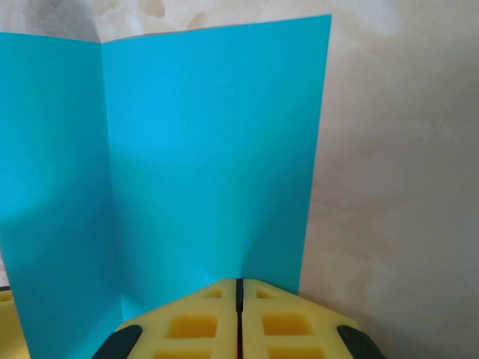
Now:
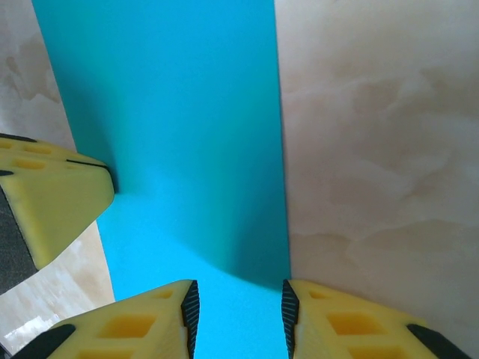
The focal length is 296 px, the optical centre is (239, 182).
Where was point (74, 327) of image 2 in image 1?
on the gripper
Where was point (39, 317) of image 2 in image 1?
out of view
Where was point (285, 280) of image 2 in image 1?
on the gripper
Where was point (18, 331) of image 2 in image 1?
out of view
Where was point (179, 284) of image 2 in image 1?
on the gripper
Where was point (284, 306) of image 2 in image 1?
on the gripper
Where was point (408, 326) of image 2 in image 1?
on the gripper
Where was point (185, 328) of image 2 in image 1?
on the gripper
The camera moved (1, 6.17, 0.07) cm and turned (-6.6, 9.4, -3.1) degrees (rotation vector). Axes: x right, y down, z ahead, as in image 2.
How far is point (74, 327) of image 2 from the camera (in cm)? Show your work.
In image 1: it moves with the camera, so can't triangulate
Depth ≈ 6.4 cm
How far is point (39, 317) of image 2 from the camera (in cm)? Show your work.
In image 1: out of view, so can't triangulate
Depth ≈ 22.5 cm
